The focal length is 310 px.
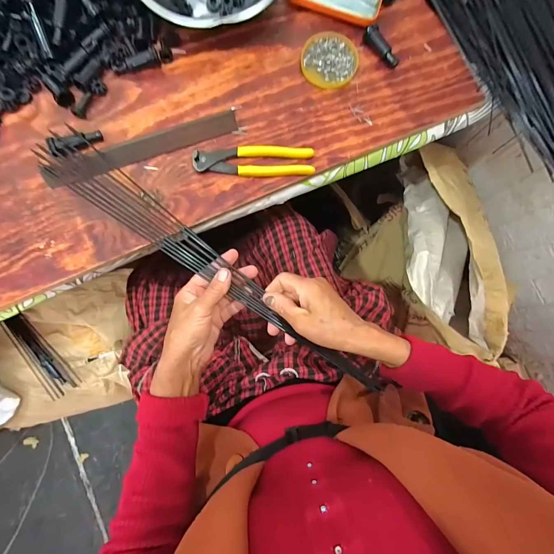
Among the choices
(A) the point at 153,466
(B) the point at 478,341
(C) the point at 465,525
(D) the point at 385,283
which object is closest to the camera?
(C) the point at 465,525

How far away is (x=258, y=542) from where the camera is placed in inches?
7.78

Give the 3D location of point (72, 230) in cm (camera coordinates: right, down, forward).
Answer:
(-27.4, -6.2, 41.2)

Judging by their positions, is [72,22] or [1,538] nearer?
[72,22]

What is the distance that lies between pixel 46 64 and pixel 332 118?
0.40m

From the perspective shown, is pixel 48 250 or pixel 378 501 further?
pixel 48 250

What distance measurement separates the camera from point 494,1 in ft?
1.50

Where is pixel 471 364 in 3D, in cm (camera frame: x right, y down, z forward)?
(21.1, 9.5, 33.5)

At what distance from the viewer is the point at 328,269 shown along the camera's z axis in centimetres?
57.1

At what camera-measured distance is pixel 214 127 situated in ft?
1.42

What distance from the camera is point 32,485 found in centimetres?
109.4

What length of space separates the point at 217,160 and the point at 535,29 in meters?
0.50

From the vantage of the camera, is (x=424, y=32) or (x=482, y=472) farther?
(x=424, y=32)

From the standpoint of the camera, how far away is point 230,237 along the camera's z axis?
809mm

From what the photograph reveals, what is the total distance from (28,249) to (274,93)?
15.74 inches

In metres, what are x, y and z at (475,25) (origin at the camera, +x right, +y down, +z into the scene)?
(0.302, -0.383, 0.469)

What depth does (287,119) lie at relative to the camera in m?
0.45

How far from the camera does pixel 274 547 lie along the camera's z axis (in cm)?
19.3

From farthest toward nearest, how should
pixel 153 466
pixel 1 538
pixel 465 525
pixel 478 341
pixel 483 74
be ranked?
pixel 1 538 → pixel 478 341 → pixel 483 74 → pixel 153 466 → pixel 465 525

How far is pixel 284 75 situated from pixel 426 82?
21.7cm

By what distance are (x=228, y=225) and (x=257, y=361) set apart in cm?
39.2

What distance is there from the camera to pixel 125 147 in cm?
41.4
